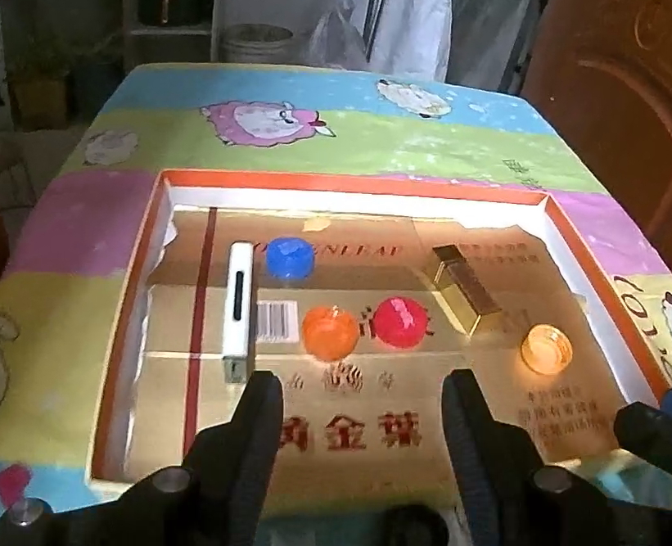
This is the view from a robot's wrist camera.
Operator: The spot at pixel x=226, y=21 or the spot at pixel x=22, y=137, farther from camera? Reply in plain English.
Robot: Out of the spot at pixel x=226, y=21 and the spot at pixel x=22, y=137, the one further from the camera is the spot at pixel x=226, y=21.
Operator: 1 metre: is the spot at pixel x=273, y=25 farther than that from the camera? Answer yes or no.
Robot: Yes
Operator: Which is nearer to us in this shot, the spot at pixel x=175, y=18 or the spot at pixel x=482, y=371? Reply in plain English.
Robot: Of the two, the spot at pixel x=175, y=18 and the spot at pixel x=482, y=371, the one nearest the camera is the spot at pixel x=482, y=371.
Operator: How far is it from the spot at pixel x=22, y=137 over to the spot at pixel x=482, y=371, in m? Reply in plain English.
Robot: The 3D distance between the spot at pixel x=22, y=137 and the spot at pixel x=482, y=371 comes to 1.91 metres.
Operator: how about the spot at pixel x=74, y=165, is it farther than 0.2 metres from the camera
Answer yes or no.
Robot: Yes
Operator: Is the camera more than 0.4 metres away from the spot at pixel x=137, y=260? Answer yes or no.
Robot: No
Operator: I want to know how far the spot at pixel x=137, y=260 is from the spot at pixel x=273, y=25. In m, please. Reply in plain English.
Robot: As the crow flies, the spot at pixel x=137, y=260 to the spot at pixel x=273, y=25 is 1.98 metres.
